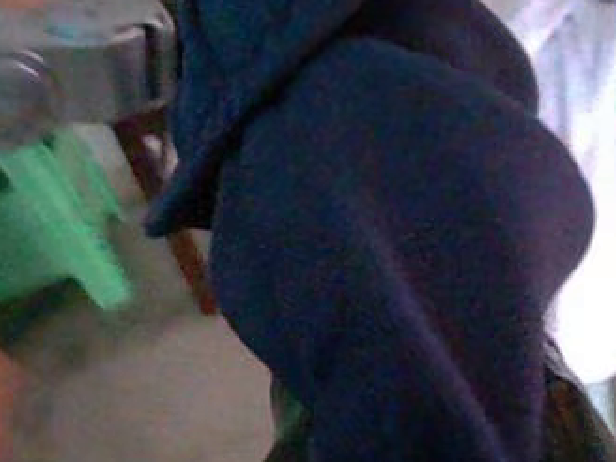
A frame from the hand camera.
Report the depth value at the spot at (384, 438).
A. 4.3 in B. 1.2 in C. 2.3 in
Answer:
C
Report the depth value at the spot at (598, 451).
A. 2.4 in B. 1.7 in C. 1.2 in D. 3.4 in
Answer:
A
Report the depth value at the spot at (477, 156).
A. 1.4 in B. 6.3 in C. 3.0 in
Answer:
C
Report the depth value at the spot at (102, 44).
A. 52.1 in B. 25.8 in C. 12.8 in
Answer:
C
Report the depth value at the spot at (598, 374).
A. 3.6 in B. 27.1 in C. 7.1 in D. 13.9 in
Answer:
B
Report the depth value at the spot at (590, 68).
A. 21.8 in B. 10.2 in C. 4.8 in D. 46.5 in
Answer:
A
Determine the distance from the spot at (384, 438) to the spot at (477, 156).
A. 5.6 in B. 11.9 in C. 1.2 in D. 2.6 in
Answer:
C
